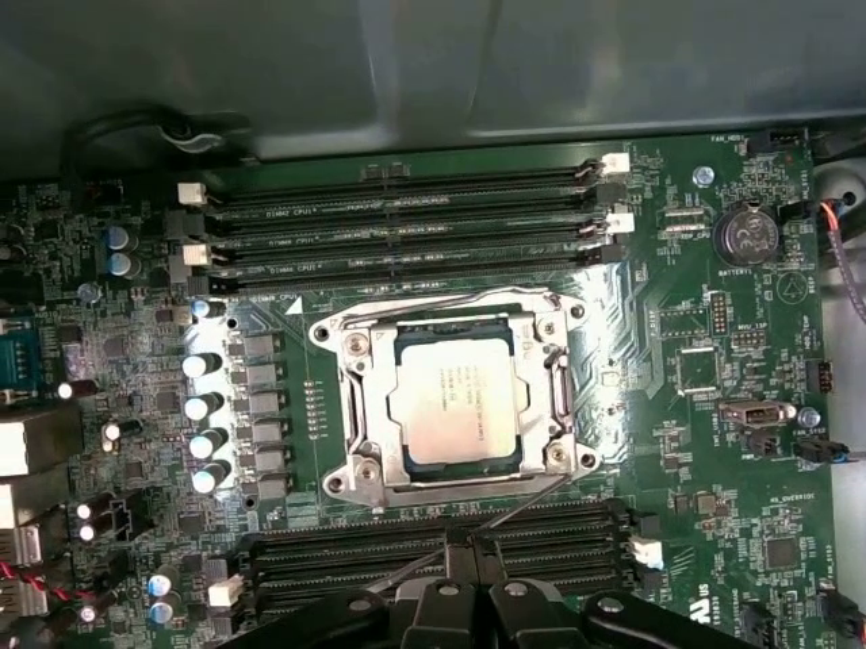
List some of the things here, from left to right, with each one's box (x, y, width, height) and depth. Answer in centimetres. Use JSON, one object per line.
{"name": "green computer motherboard", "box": [0, 134, 836, 515], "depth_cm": 19.5}
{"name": "silver cylindrical capacitor", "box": [57, 380, 42, 20], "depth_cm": 18.5}
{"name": "silver cylindrical capacitor", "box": [76, 492, 38, 29], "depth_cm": 18.6}
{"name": "silver cylindrical capacitor", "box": [78, 512, 34, 30], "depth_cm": 18.4}
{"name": "silver cylindrical capacitor", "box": [103, 419, 40, 23], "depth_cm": 18.2}
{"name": "silver cylindrical capacitor", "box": [106, 226, 32, 25], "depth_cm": 18.3}
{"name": "silver cylindrical capacitor", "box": [107, 253, 35, 26], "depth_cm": 18.4}
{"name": "silver cylindrical capacitor", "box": [147, 564, 33, 34], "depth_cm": 18.8}
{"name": "silver cylindrical capacitor", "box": [149, 591, 32, 34], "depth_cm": 18.8}
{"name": "silver cylindrical capacitor", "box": [181, 353, 41, 26], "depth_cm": 18.6}
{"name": "silver cylindrical capacitor", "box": [184, 392, 41, 30], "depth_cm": 18.6}
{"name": "silver cylindrical capacitor", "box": [189, 429, 38, 31], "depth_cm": 18.7}
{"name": "silver cylindrical capacitor", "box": [191, 299, 35, 19], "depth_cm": 18.5}
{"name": "silver cylindrical capacitor", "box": [192, 460, 39, 34], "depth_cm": 18.7}
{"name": "black RAM slot", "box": [192, 246, 429, 50], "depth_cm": 19.3}
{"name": "black RAM slot", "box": [207, 201, 398, 37], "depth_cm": 19.5}
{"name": "black RAM slot", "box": [221, 161, 378, 47], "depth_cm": 18.8}
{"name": "black RAM slot", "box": [244, 499, 384, 58], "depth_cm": 19.6}
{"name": "metal CPU socket bracket", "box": [309, 287, 292, 223], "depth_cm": 19.0}
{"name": "silver cylindrical capacitor", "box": [797, 406, 24, 23], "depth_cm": 20.2}

